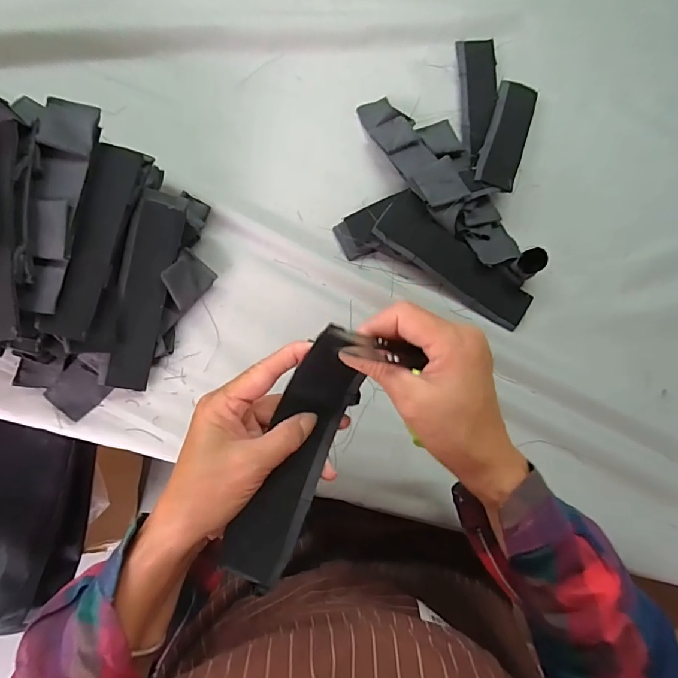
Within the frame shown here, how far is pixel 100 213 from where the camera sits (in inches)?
15.80

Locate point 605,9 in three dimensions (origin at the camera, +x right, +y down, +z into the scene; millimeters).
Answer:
(355, -437, 570)

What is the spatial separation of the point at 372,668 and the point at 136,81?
2.158 feet

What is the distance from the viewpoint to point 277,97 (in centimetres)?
55.9

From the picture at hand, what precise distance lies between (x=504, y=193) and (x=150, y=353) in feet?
1.36

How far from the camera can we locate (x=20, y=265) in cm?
36.1

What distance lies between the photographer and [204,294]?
467 mm

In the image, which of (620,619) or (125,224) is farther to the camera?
(125,224)

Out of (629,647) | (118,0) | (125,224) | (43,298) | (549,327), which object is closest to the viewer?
(629,647)

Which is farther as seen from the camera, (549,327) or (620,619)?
(549,327)

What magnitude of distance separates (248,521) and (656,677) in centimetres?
25.3

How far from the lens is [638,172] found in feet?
1.67

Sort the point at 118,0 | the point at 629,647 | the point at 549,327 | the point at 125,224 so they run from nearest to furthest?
the point at 629,647
the point at 125,224
the point at 549,327
the point at 118,0

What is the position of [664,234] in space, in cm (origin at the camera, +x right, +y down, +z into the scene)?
(37.1, -11.9, 48.8)

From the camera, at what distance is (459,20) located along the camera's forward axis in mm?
574

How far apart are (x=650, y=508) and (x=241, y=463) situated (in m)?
0.41

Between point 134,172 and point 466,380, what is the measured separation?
1.210ft

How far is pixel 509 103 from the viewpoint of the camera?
20.64 inches

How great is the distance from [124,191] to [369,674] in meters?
0.42

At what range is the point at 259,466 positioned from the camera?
25.6cm

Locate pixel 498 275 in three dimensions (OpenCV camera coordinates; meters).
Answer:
(0.172, -0.068, 0.466)

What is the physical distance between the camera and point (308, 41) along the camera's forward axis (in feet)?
1.86

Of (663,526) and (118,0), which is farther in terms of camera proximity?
(118,0)
